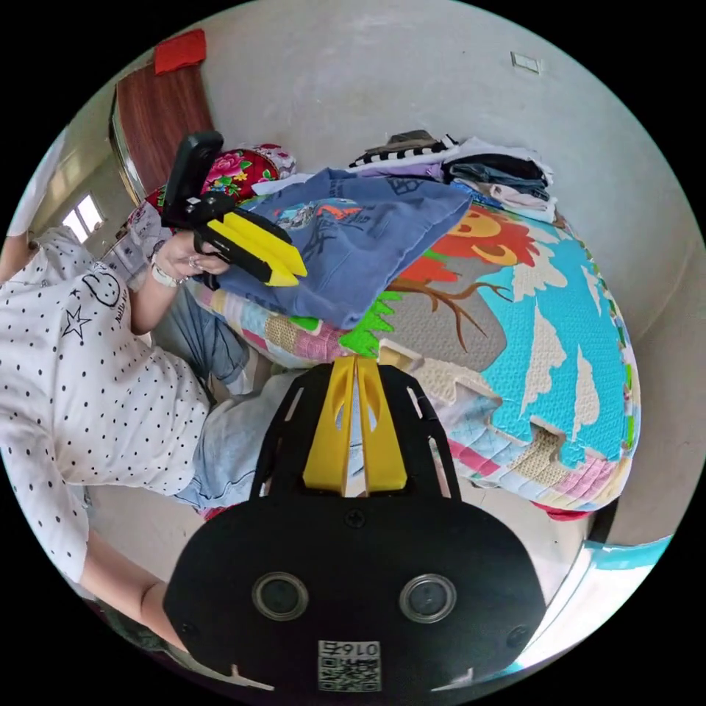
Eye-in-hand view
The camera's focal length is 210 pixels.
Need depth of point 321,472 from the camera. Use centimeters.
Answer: roughly 6.1cm
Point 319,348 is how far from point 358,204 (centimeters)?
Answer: roughly 38.9cm
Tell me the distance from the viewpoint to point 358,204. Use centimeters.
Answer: roughly 39.1cm
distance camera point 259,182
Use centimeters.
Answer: roughly 70.9cm
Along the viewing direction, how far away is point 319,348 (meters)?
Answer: roughly 0.198m
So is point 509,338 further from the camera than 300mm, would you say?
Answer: nope
